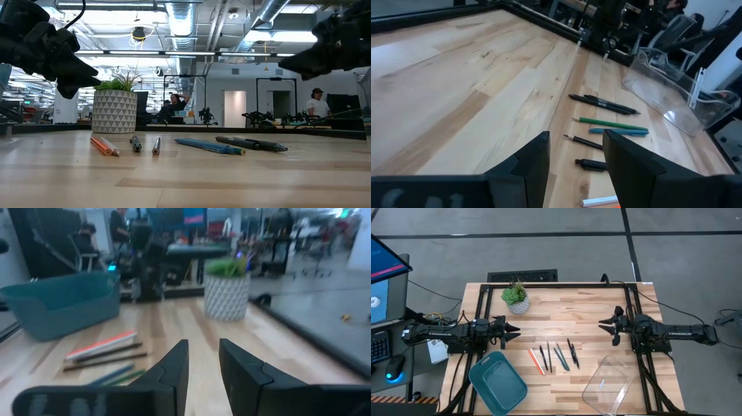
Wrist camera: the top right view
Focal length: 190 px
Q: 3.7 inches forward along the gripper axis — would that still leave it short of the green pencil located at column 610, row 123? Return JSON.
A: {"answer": true}
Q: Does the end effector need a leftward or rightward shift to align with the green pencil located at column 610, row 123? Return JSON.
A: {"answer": "right"}
